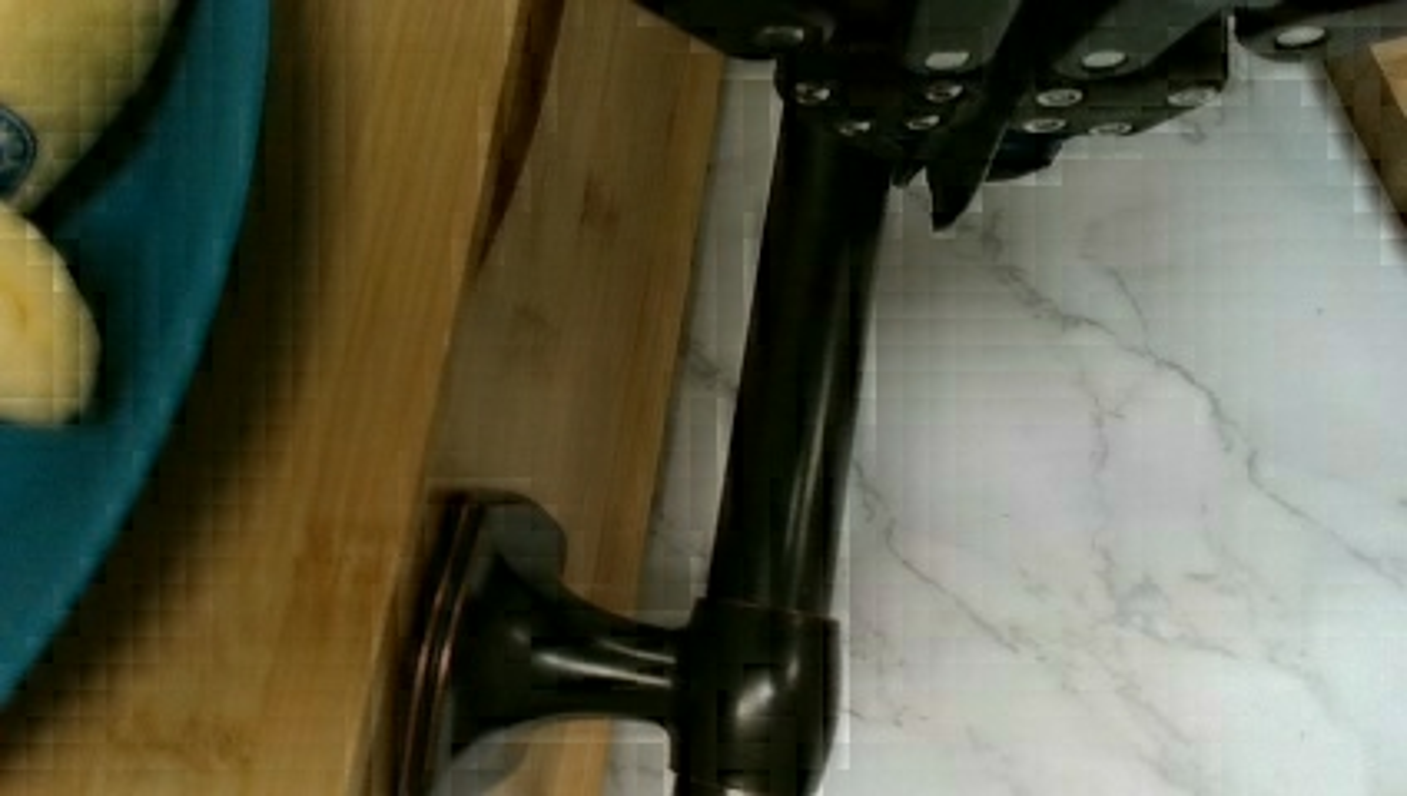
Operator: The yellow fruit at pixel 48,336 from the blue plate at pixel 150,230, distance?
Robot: 2.3 centimetres.
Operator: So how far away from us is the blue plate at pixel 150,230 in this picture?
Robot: 13.5 centimetres.
